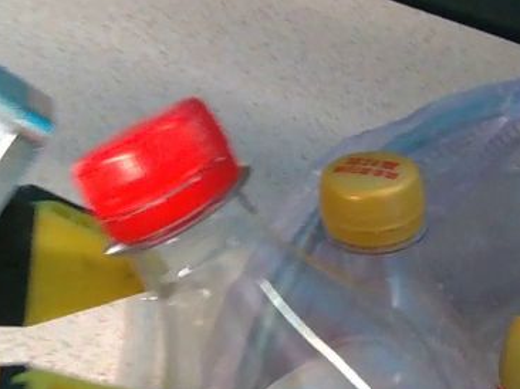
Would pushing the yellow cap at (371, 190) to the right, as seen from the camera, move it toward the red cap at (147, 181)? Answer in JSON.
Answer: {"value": "no"}
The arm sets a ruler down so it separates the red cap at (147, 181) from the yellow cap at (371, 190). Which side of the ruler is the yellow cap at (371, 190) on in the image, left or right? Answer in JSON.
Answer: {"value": "right"}
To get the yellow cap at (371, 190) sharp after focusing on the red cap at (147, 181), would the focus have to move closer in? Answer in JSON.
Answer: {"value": "no"}
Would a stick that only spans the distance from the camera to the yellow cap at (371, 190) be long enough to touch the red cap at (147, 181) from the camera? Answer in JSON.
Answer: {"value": "yes"}
